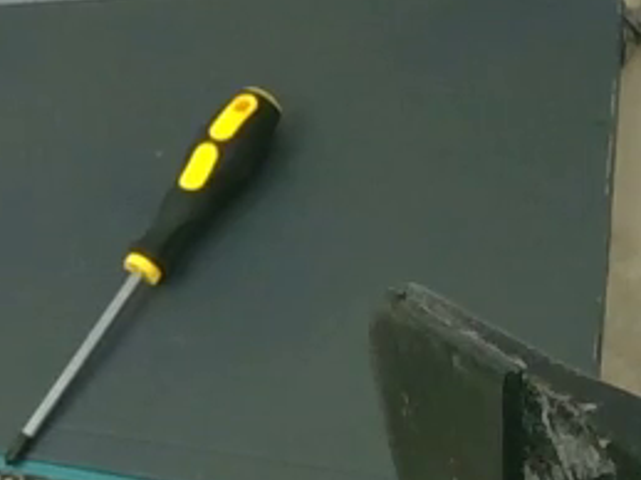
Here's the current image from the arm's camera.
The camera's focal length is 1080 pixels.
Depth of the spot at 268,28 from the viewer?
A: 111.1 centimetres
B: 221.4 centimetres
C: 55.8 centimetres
C
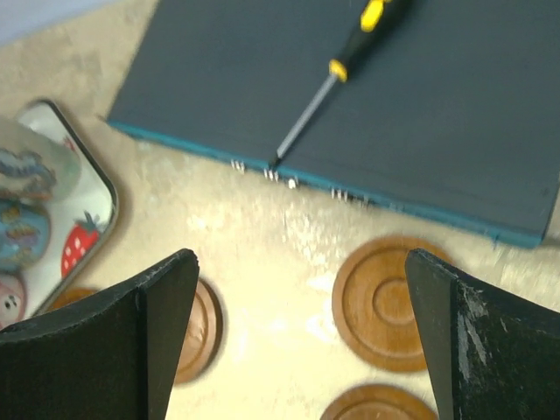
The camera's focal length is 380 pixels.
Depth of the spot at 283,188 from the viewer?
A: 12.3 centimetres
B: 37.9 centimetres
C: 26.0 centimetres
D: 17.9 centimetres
B
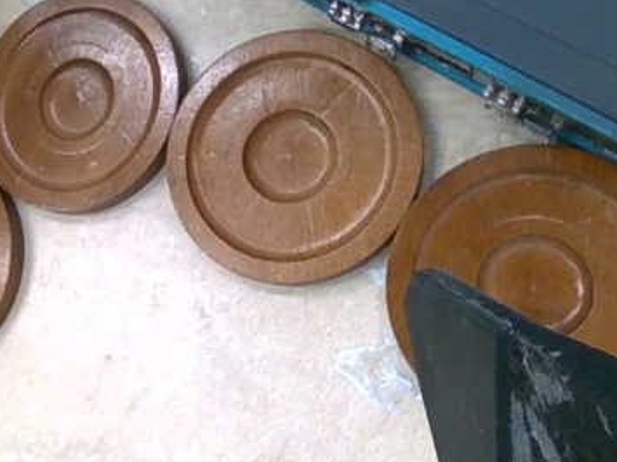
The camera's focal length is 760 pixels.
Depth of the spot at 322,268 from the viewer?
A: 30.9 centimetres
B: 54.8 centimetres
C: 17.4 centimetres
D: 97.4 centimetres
A
